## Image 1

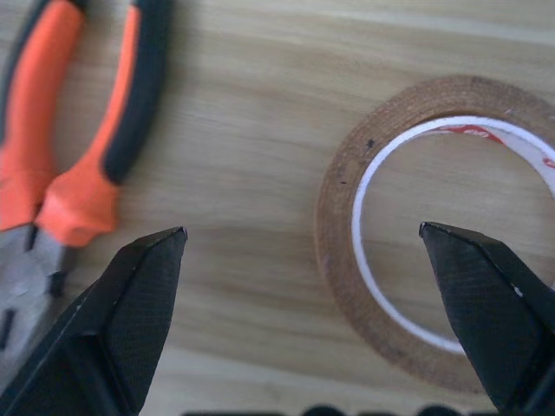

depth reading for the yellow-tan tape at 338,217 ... 4.6 inches.
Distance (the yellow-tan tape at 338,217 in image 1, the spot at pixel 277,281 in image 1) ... 1.3 inches.
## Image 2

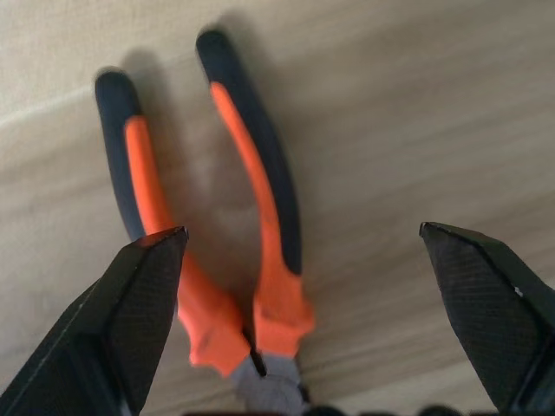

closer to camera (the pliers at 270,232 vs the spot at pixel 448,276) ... The spot at pixel 448,276.
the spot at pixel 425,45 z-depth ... 4.7 inches.
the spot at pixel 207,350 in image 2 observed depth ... 4.5 inches.
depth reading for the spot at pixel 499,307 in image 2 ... 2.7 inches.
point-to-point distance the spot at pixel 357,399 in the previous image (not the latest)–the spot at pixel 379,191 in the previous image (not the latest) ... 2.9 inches.
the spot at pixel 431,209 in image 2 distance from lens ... 5.0 inches.
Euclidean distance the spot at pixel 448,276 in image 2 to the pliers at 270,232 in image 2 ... 2.1 inches.
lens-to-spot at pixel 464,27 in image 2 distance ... 4.7 inches.
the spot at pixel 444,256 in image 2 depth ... 3.6 inches.
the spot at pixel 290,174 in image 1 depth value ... 5.0 inches.
